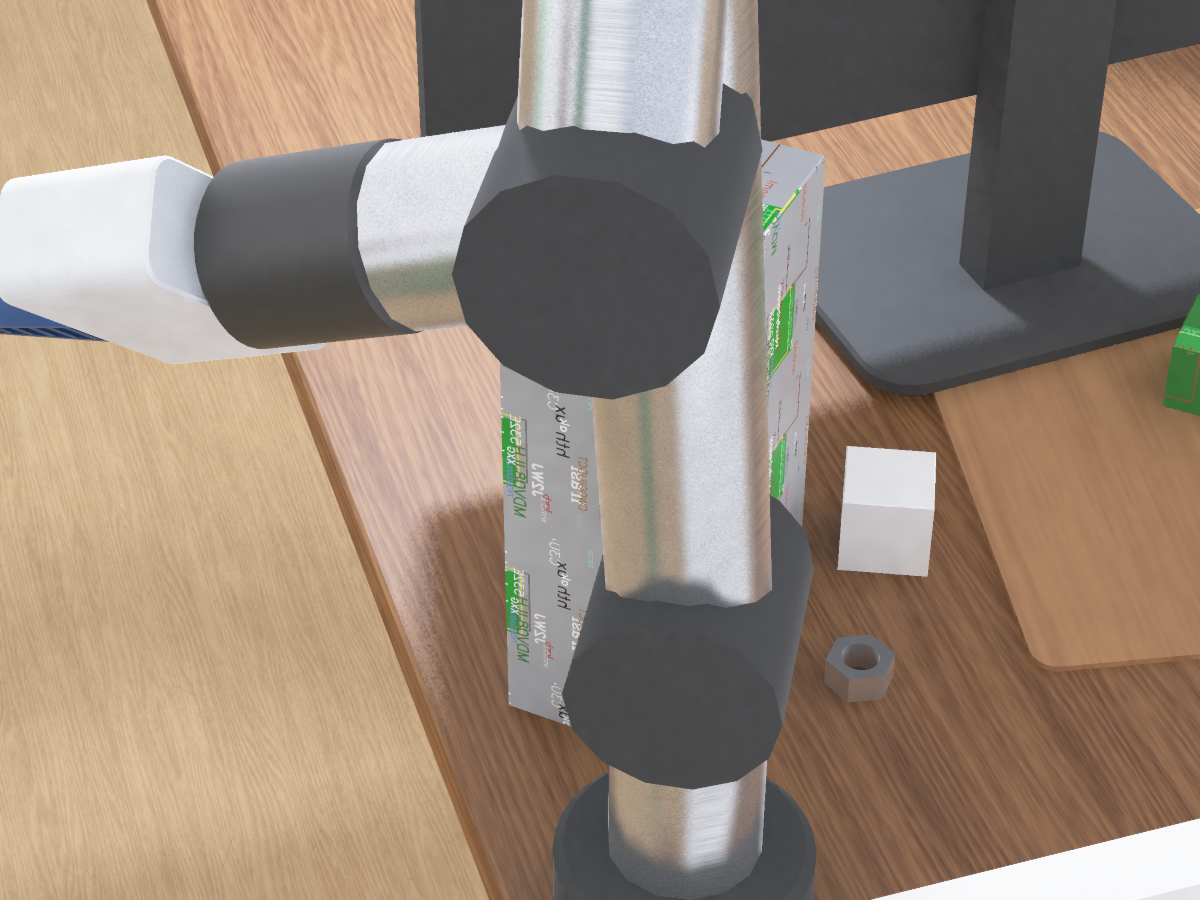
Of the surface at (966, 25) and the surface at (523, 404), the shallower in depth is the surface at (523, 404).
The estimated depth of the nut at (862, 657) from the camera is 45.1 inches.
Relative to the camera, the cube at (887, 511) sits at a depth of 46.2 inches.
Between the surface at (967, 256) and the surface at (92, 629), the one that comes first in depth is the surface at (967, 256).
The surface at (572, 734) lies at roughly 44.0 inches from the camera.
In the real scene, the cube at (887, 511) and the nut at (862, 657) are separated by 2.7 inches, point to point.
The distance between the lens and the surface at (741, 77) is 31.4 inches.
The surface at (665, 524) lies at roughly 35.1 inches from the camera.
